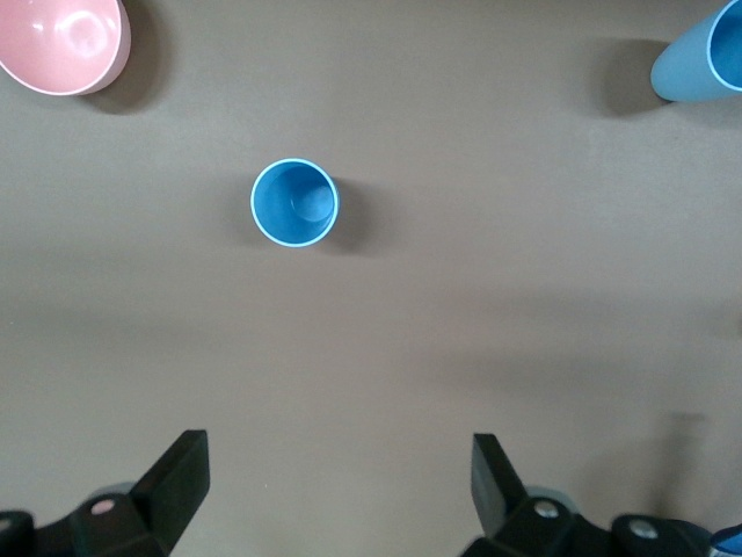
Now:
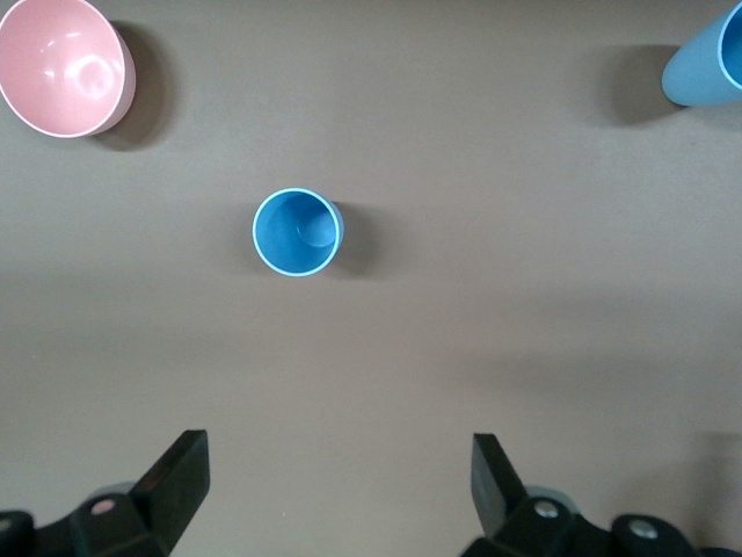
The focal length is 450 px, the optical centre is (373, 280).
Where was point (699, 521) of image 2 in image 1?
[660, 493]
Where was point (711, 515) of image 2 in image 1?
[669, 488]
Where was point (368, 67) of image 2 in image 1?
[369, 44]
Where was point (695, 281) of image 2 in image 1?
[669, 269]
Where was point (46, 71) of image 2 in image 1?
[35, 24]
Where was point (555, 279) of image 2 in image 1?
[540, 262]
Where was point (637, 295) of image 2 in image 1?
[615, 280]
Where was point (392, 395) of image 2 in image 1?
[378, 369]
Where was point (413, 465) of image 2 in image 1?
[395, 439]
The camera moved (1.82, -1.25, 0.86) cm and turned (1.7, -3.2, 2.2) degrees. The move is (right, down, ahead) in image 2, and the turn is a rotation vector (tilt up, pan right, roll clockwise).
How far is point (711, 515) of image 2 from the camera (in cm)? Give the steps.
Match in image 1: (669, 488)
Lens distortion: small
With the camera's turn undone = (669, 488) rotated by (-1.7, 3.2, -2.2) degrees = (720, 501)
Disparity in y = 501 − 515 = -14 px
Pixels from centre = 501 − 280 = 221 px
Depth = (focal length × move down − pixels from centre × move ahead) / disparity = (450 × (-1.25) − 221 × 0.86) / (-14) = (-562.5 − 190.06) / (-14) = -752.56 / (-14) = 53.8 cm
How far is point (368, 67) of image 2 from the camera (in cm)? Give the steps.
Match in image 1: (369, 44)
Lens distortion: small
With the camera's turn undone = (369, 44) rotated by (-1.7, 3.2, -2.2) degrees = (385, 60)
Disparity in x = 385 − 368 = 17 px
Pixels from centre = 385 − 373 = 12 px
Depth = (focal length × move right − pixels from centre × move ahead) / disparity = (450 × 1.82 − 12 × 0.86) / 17 = (819 − 10.32) / 17 = 808.68 / 17 = 47.6 cm
